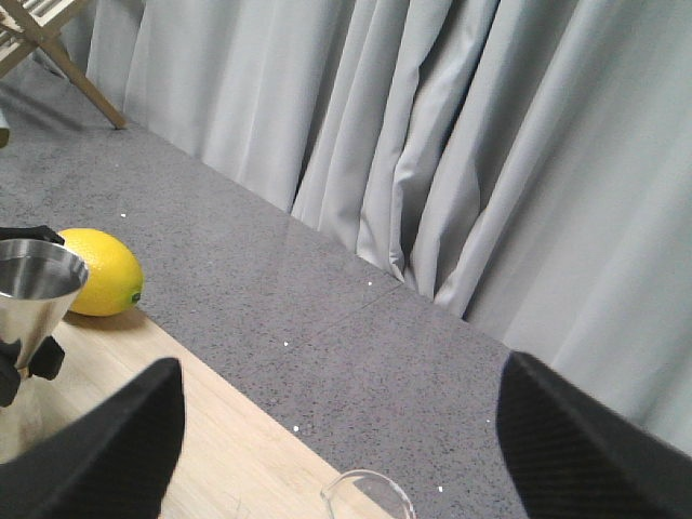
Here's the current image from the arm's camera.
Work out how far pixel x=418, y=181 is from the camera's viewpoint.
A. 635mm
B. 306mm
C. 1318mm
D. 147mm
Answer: A
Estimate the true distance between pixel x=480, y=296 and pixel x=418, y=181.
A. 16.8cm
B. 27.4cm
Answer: A
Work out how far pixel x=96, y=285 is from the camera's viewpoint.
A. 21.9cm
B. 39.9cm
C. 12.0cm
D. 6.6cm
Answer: B
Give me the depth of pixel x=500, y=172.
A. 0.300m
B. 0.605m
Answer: B
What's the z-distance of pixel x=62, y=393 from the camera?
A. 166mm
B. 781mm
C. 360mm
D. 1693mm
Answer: C
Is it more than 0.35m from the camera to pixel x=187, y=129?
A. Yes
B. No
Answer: A
